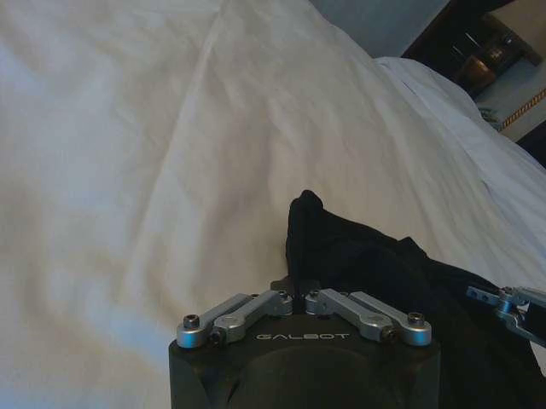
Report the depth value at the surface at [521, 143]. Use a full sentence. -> From the viewpoint of this photo, the surface at [521, 143] is 1886 millimetres away.
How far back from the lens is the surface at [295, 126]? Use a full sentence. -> Looking through the camera, the surface at [295, 126] is about 425 millimetres away.
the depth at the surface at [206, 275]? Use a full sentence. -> The surface at [206, 275] sits 200 millimetres from the camera.
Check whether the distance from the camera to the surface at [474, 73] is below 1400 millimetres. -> No.
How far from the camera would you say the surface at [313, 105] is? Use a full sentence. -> The image puts the surface at [313, 105] at a depth of 508 millimetres.
